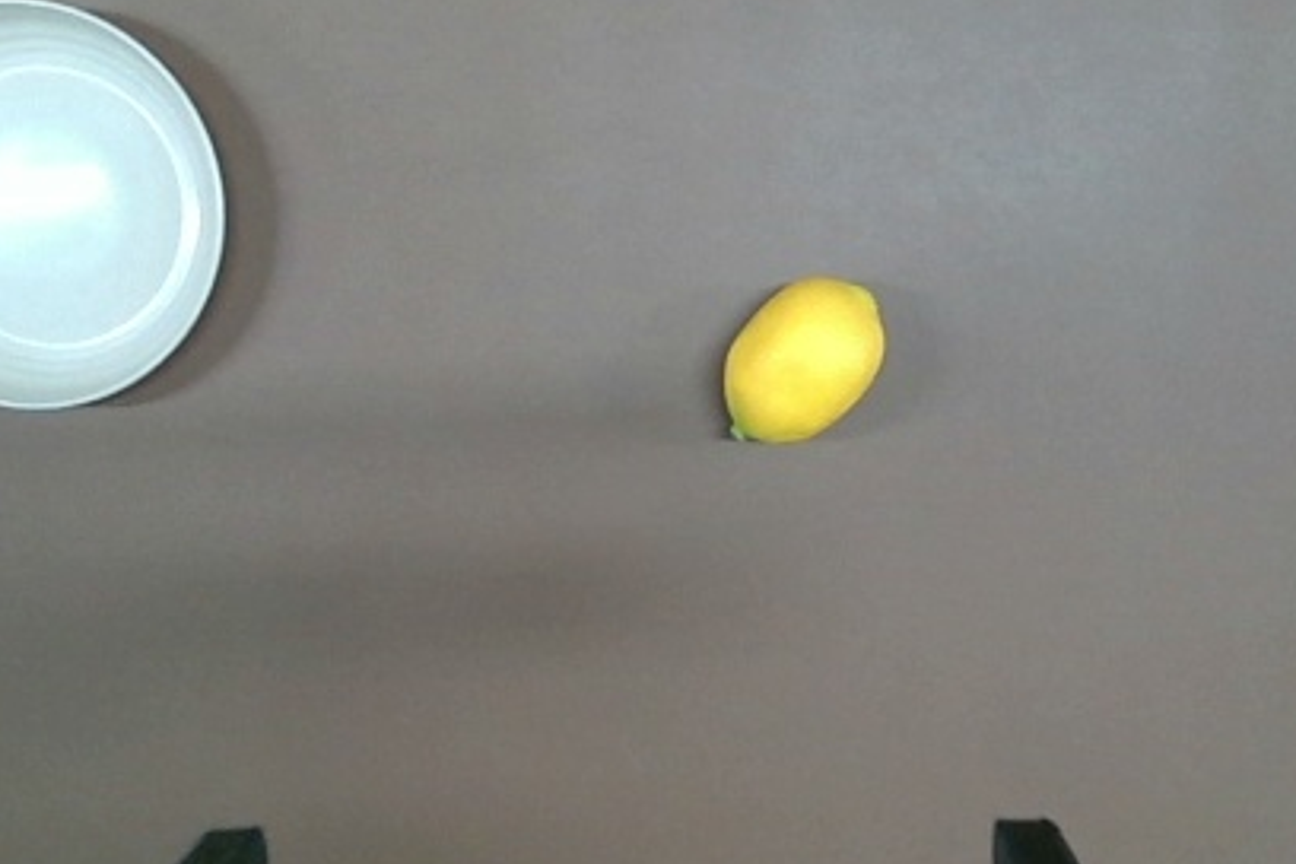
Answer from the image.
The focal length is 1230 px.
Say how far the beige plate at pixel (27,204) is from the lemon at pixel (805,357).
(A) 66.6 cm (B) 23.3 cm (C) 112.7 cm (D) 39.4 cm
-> D
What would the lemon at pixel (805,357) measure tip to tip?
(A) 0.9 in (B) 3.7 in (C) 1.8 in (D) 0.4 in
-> B
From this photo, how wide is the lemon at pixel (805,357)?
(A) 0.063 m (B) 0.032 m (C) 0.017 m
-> A
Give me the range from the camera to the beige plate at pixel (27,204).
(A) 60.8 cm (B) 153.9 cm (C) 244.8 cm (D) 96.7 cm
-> A
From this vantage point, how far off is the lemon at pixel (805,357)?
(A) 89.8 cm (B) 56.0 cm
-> B
